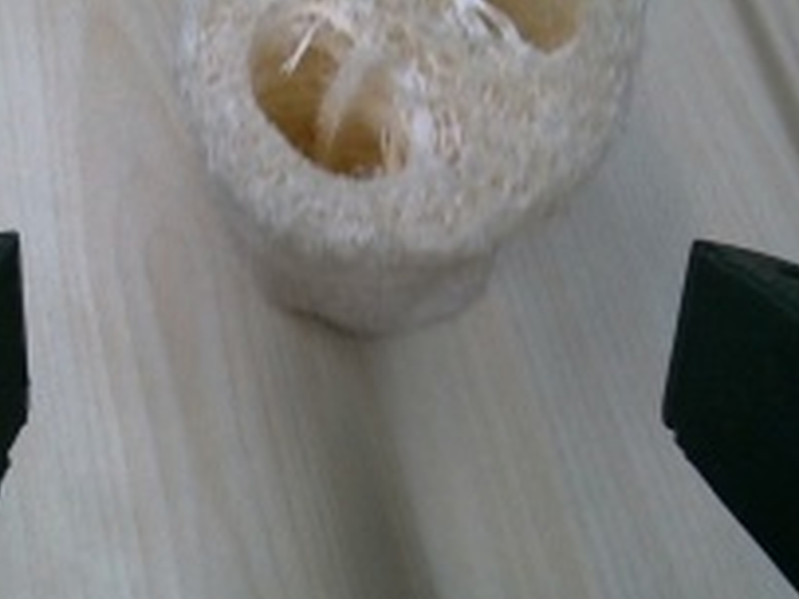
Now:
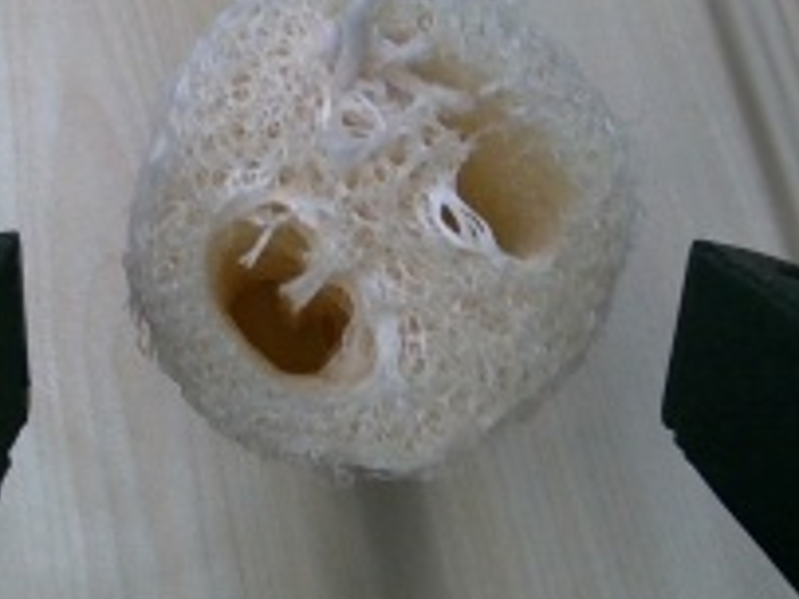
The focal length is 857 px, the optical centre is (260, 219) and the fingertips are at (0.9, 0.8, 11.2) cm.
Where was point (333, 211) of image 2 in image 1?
[366, 9]
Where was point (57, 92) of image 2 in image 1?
[81, 24]
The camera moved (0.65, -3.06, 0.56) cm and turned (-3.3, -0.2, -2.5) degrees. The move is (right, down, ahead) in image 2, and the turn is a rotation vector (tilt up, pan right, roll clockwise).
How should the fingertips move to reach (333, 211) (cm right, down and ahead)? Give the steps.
Match in image 1: (366, 9)
Lens distortion: small
With the camera's turn undone = (366, 9) rotated by (3.3, 0.2, 2.5) degrees = (381, -39)
Shift in y = -39 - 211 = -250 px
Pixels from centre = -39 - 219 = -258 px
Depth = (focal length × move down - pixels from centre × move ahead) / shift = (857 × (-3.06) - (-258) × 0.56) / (-250) = (-2622.42 - (-144.48)) / (-250) = -2477.94 / (-250) = 9.9 cm
Right of the camera = (x - centre x) × depth / focal length = (333 - 260) × 9.9 / 857 = 0.8 cm
Down from the camera = (y - centre y) × depth / focal length = (211 - 219) × 9.9 / 857 = -0.1 cm
From the fingertips = (right, down, depth) - fingertips = (0.8, -0.1, 9.9) - (0.9, 0.8, 11.2) = (-0.1, -0.9, -1.3) cm
Between the fingers? maybe
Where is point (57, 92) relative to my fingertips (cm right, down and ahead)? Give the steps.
Match in image 1: (81, 24)
Lens distortion: small
With the camera's turn undone = (81, 24) rotated by (3.3, 0.2, 2.5) degrees = (91, -36)
Shift in y = -36 - 92 = -128 px
Pixels from centre = -36 - 219 = -255 px
Depth = (focal length × move down - pixels from centre × move ahead) / shift = (857 × (-3.06) - (-255) × 0.56) / (-128) = (-2622.42 - (-142.8)) / (-128) = -2479.62 / (-128) = 19.4 cm
Right of the camera = (x - centre x) × depth / focal length = (57 - 260) × 19.4 / 857 = -4.6 cm
Down from the camera = (y - centre y) × depth / focal length = (92 - 219) × 19.4 / 857 = -2.9 cm
From the fingertips = (right, down, depth) - fingertips = (-4.6, -2.9, 19.4) - (0.9, 0.8, 11.2) = (-5.5, -3.7, 8.2) cm
Between the fingers? no
